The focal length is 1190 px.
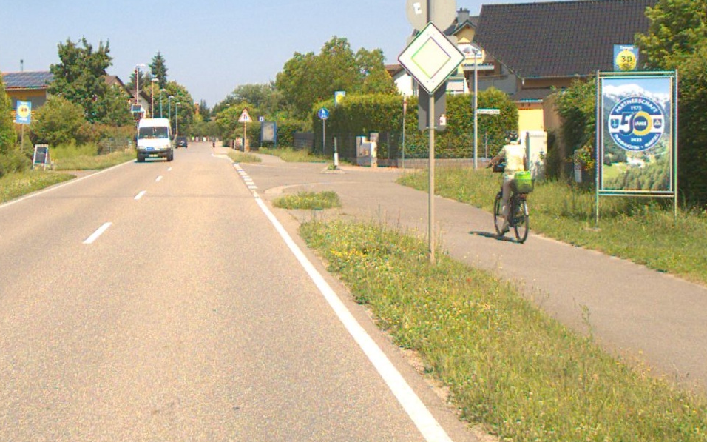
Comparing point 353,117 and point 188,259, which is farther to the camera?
point 353,117

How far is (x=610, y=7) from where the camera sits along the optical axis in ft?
214

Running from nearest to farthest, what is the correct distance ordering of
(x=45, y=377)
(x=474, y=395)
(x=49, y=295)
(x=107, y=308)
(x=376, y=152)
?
(x=474, y=395) < (x=45, y=377) < (x=107, y=308) < (x=49, y=295) < (x=376, y=152)

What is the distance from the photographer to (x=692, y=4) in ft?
88.8

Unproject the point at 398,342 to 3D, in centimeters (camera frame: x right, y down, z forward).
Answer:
(33, 87, 918)

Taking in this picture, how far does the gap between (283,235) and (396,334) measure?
9375 mm

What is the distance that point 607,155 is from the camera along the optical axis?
2300cm

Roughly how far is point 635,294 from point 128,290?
6204 millimetres

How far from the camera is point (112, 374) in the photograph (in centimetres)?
775

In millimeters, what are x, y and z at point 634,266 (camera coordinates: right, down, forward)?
(3941, 586, 17447)

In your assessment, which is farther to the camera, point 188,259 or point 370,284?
point 188,259

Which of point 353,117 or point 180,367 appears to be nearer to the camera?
point 180,367

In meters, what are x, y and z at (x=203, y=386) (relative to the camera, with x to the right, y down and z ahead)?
(-0.92, 0.97, 7.39)

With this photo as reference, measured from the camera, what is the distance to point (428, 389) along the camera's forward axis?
24.6 feet

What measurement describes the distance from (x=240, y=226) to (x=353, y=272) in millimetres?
7423

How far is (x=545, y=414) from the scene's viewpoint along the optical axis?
6.62 m

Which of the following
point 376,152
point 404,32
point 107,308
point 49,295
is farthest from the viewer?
point 376,152

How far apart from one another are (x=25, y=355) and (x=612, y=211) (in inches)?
678

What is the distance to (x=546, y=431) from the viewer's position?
6300mm

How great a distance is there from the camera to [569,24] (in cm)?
6506

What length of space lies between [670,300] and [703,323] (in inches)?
62.4

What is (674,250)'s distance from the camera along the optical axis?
722 inches

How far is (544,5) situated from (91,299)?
58.5 meters
